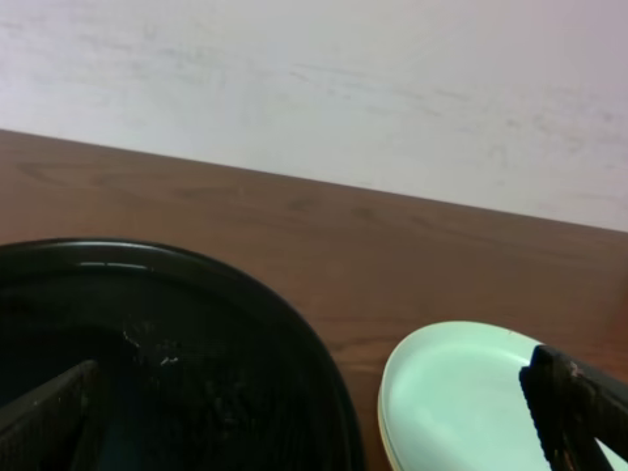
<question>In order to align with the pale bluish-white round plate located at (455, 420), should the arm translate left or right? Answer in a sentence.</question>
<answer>In the photo, the pale bluish-white round plate located at (455, 420) is found to the right of the gripper.</answer>
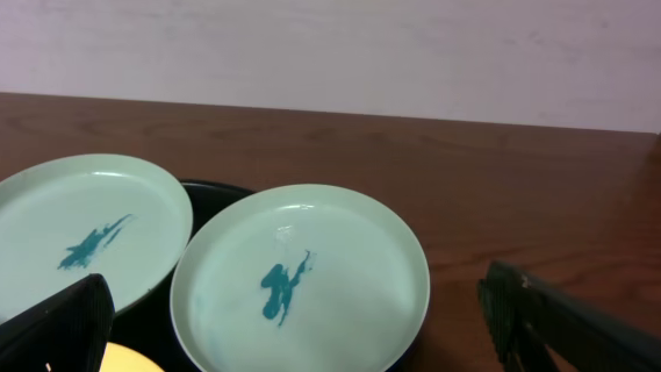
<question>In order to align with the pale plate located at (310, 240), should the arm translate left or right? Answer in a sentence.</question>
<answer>In the photo, the pale plate located at (310, 240) is found to the right of the gripper.</answer>
